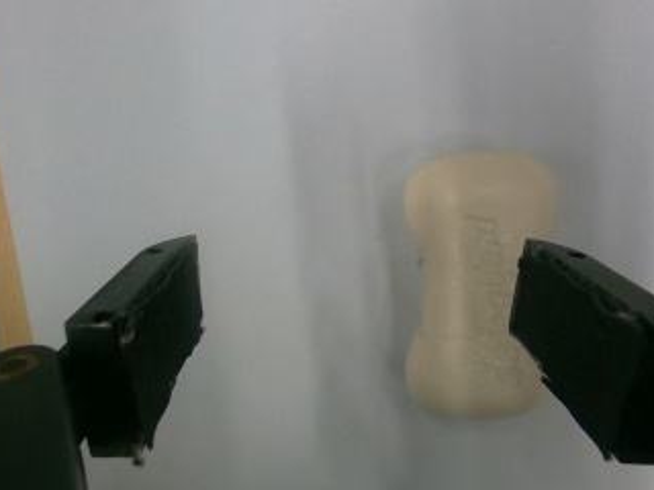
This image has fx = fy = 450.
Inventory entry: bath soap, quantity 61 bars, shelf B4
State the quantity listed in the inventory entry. The entry lists a quantity of 61 bars.
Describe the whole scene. A cream-coloured bar of soap with a narrowed middle and raised lettering lies on a plain, pale surface. Two black gripper fingers reach in from the left and right, and the right one overlaps the soap. A strip of something tan, like wood, shows at the left edge.
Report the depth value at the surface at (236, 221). roughly 6.7 inches
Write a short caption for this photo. Soap bar between black gripper fingers
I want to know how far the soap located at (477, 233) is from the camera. roughly 5.4 inches
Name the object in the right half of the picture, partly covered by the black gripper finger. A cream-coloured bar of soap
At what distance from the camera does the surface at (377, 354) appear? roughly 7.0 inches
